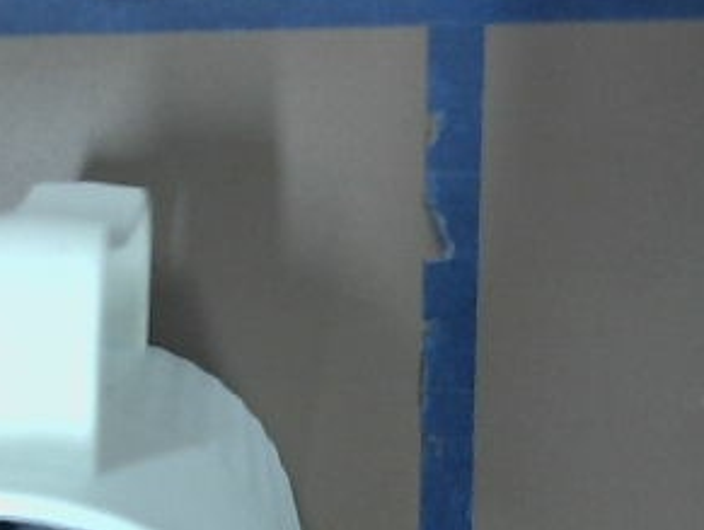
[INFO] range to the spot at pixel (400, 197): 8.1 inches
[INFO] the spot at pixel (400, 197) distance from the spot at pixel (618, 42): 1.8 inches
[INFO] estimated depth of the spot at pixel (221, 497): 5.7 inches
[INFO] depth at the spot at pixel (279, 93): 7.9 inches
[INFO] the spot at pixel (194, 257) camera distance: 8.0 inches
